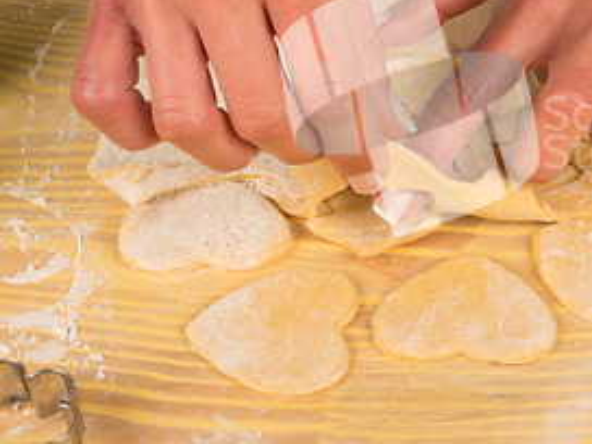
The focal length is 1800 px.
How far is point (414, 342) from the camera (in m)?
0.62
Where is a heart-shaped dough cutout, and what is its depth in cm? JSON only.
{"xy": [464, 314], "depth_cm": 63.0}
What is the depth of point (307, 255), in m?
0.67
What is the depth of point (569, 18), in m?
0.67
